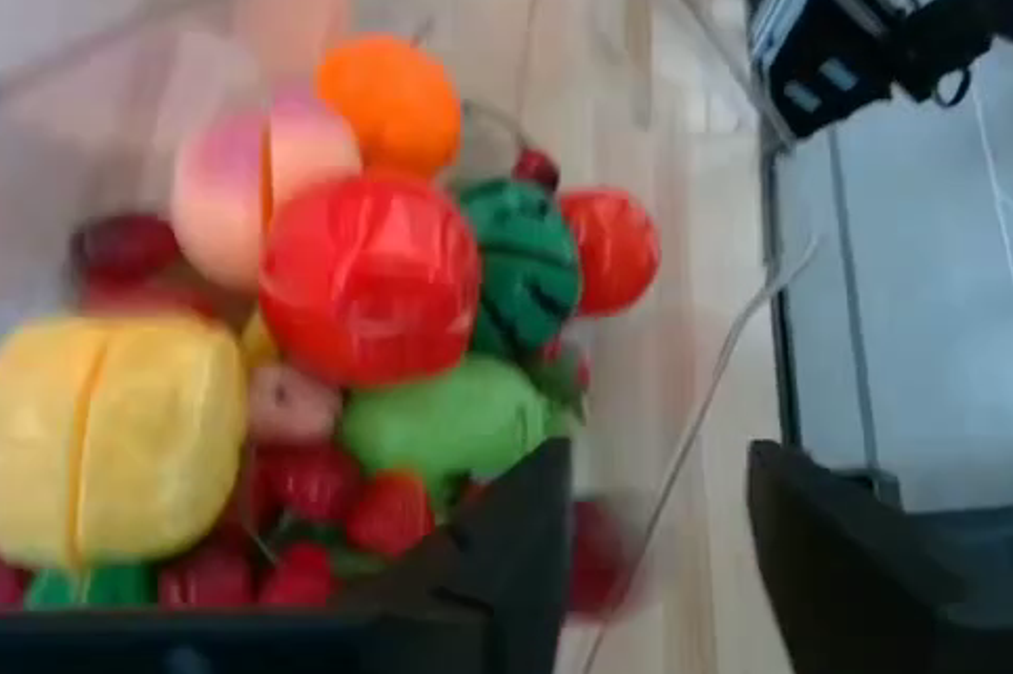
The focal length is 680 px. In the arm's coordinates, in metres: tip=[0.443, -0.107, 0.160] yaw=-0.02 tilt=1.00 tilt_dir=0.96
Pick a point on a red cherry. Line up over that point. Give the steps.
Red cherry: pixel (125, 246)
Spot straight below the gripper: (392, 540)
Offset right in the picture: about -0.074 m
Offset up in the picture: about 0.073 m
Picture right, in the arm's axes = (cos(yaw), sin(yaw)) = (cos(-0.02), sin(-0.02)) = (1.000, -0.020)
Picture up, in the arm's axes = (-sin(yaw), cos(yaw)) = (0.020, 1.000)
Move = offset right * picture right + offset up * picture up = -0.074 * (1.000, -0.020) + 0.073 * (0.020, 1.000) = (-0.073, 0.074) m
Target = tip + move = (0.443, -0.107) + (-0.073, 0.074) = (0.370, -0.033) m
Distance to move = sqrt((-0.073)^2 + 0.074^2) = 0.104 m
Lined up already (within 0.02 m)? 0.104 >= 0.02, so no
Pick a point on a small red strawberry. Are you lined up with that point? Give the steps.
Small red strawberry: pixel (391, 519)
Spot straight below the gripper: (392, 540)
Offset right in the picture: about -0.001 m
Offset up in the picture: about 0.005 m
Picture right, in the arm's axes = (cos(yaw), sin(yaw)) = (cos(-0.02), sin(-0.02)) = (1.000, -0.020)
Picture up, in the arm's axes = (-sin(yaw), cos(yaw)) = (0.020, 1.000)
Move = offset right * picture right + offset up * picture up = -0.001 * (1.000, -0.020) + 0.005 * (0.020, 1.000) = (-0.001, 0.005) m
Target = tip + move = (0.443, -0.107) + (-0.001, 0.005) = (0.442, -0.102) m
Distance to move = sqrt((-0.001)^2 + 0.005^2) = 0.005 m
Lined up (within 0.02 m)? 0.005 < 0.02, so yes
